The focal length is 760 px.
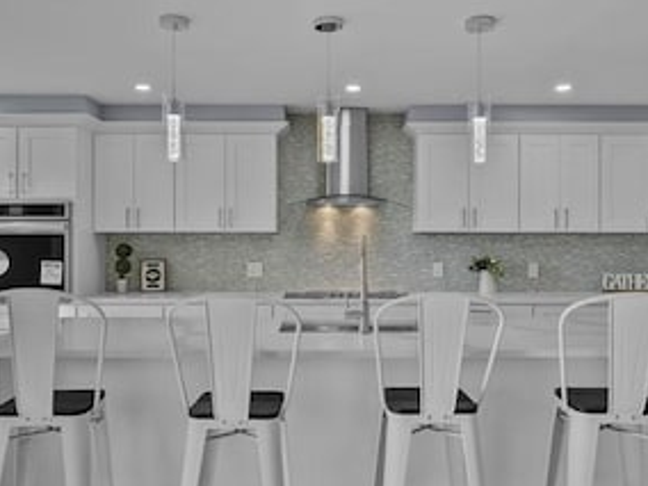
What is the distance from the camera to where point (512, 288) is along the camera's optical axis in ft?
19.7

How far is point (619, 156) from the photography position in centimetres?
572

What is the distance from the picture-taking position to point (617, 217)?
573 centimetres

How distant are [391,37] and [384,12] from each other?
43cm

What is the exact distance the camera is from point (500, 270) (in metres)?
5.96

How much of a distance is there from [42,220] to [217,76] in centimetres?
171

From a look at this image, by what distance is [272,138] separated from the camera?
18.8 ft

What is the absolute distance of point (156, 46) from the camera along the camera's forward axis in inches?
159

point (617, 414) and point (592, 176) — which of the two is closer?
point (617, 414)

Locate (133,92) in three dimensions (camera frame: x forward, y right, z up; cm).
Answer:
(522, -130, 103)

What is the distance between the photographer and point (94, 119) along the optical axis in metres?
5.50

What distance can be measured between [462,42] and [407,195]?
2.21 metres

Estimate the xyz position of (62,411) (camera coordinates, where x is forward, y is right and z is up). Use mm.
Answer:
(2604, -891, -575)

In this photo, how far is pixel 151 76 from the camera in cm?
475

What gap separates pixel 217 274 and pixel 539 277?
8.32 ft

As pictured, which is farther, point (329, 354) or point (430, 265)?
point (430, 265)

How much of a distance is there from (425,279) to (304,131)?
151 centimetres

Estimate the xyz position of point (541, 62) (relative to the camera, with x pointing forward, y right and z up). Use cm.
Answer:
(439, 125, 103)

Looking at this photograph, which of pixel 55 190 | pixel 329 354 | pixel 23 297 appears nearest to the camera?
pixel 23 297

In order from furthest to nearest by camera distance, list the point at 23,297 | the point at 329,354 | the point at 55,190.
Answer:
1. the point at 55,190
2. the point at 329,354
3. the point at 23,297

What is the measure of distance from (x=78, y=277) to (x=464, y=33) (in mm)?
3213

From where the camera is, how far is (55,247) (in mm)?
5383
